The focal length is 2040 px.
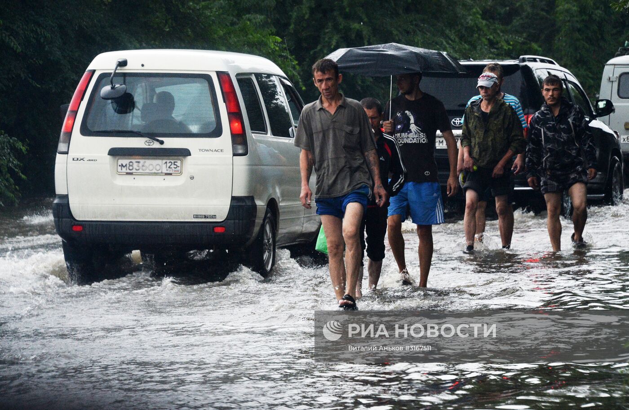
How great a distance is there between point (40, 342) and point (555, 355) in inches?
123

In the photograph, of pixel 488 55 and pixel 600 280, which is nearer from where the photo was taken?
pixel 600 280

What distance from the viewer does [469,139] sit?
65.5 ft

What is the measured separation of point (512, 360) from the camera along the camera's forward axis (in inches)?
409

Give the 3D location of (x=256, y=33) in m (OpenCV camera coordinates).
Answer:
(-1.32, -3.94, 46.66)

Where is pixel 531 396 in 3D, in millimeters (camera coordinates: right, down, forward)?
(953, 843, 8930)

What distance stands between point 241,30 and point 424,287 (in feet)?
102

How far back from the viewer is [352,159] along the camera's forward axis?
1399 cm

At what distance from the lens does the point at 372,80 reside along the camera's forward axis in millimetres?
52844

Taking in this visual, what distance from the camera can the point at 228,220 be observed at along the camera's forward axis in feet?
52.4

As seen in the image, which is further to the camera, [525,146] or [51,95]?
[51,95]

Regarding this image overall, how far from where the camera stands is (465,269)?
1800cm

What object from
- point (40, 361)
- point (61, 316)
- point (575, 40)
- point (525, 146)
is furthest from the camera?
point (575, 40)

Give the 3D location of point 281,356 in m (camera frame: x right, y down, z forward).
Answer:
(-0.18, 0.81, 10.82)

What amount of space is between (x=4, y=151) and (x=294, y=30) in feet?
72.3

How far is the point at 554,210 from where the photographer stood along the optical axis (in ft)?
64.1

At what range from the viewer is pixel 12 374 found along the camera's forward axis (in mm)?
10227

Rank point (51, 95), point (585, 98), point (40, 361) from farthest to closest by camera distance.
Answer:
1. point (51, 95)
2. point (585, 98)
3. point (40, 361)

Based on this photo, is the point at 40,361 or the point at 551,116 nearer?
the point at 40,361

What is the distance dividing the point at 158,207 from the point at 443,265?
3.75 metres

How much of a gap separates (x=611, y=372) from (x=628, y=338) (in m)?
1.60

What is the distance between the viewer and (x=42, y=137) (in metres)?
37.0

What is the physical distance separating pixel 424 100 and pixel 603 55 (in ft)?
195
